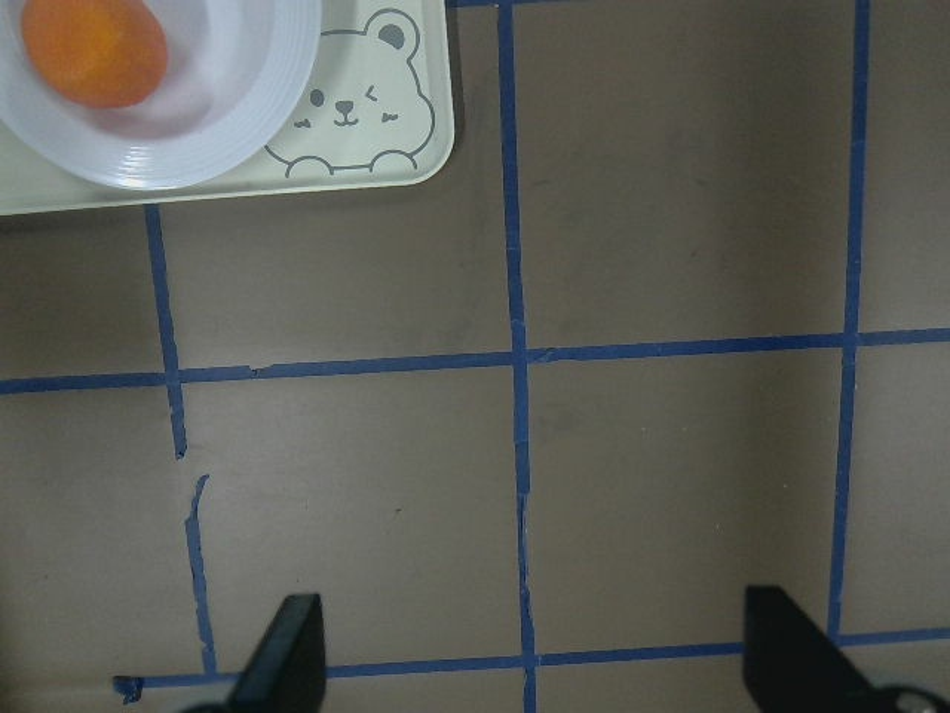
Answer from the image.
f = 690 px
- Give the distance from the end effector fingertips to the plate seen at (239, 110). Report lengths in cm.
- The plate seen at (239, 110) is 40.2 centimetres away.
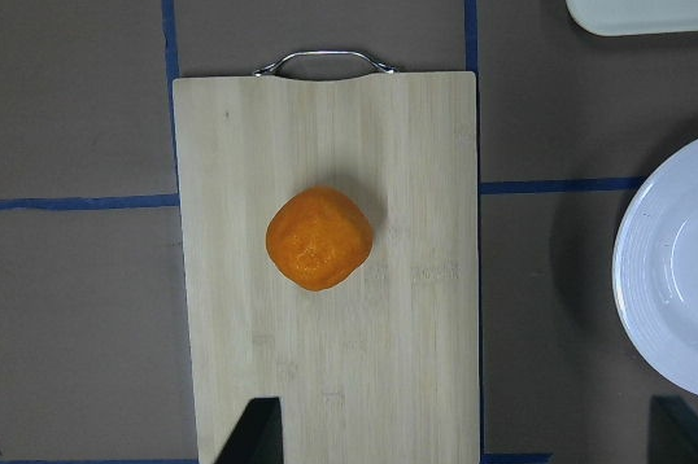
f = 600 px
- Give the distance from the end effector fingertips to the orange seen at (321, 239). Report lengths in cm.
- The orange seen at (321, 239) is 27.7 centimetres away.
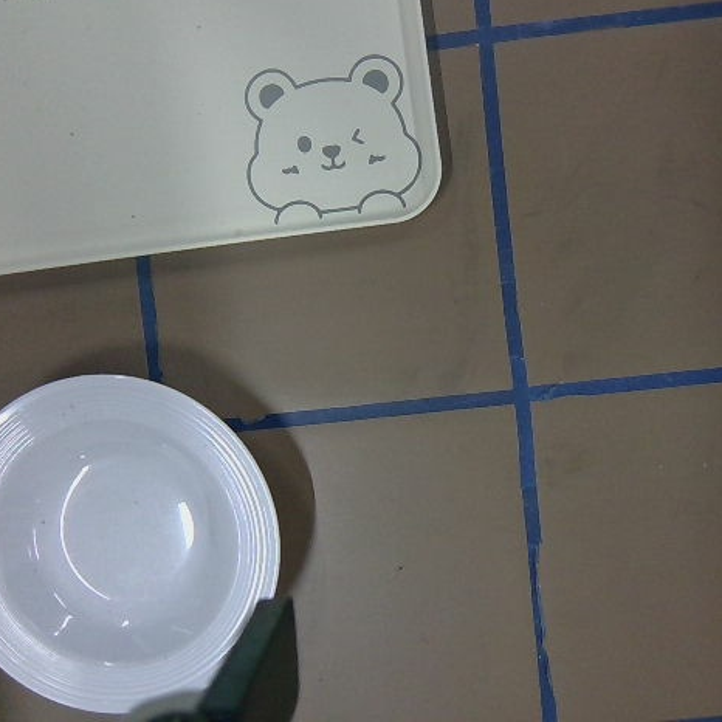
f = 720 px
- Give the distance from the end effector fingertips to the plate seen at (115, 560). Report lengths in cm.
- The plate seen at (115, 560) is 42.5 centimetres away.
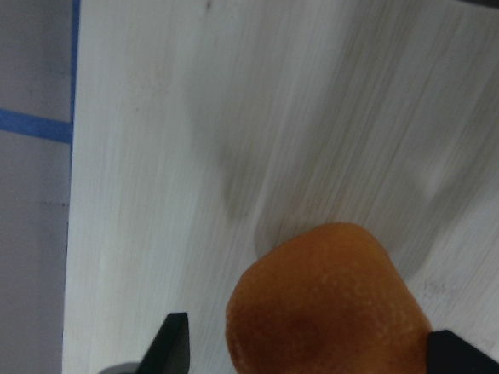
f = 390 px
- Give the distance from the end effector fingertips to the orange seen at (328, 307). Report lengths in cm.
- The orange seen at (328, 307) is 3.0 centimetres away.
